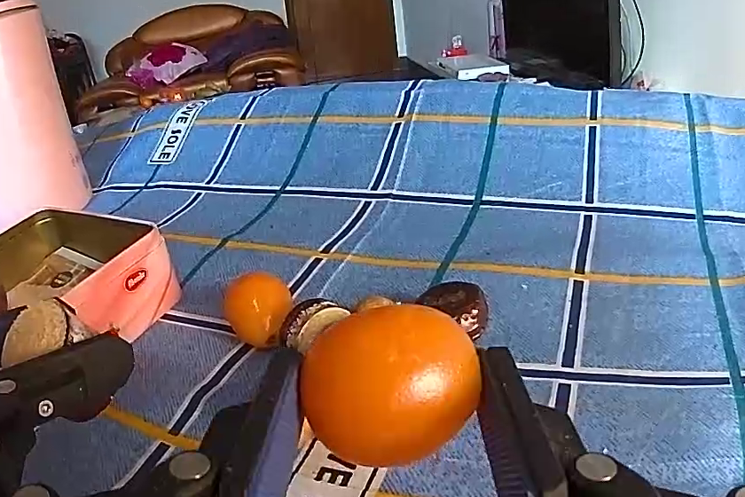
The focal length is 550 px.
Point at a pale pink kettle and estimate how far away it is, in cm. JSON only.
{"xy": [8, 132], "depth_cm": 39.5}
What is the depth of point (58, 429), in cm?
21.5
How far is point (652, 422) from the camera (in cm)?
18.8
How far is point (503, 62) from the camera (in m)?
2.251
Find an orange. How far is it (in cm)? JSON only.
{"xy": [392, 376], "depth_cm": 10.2}
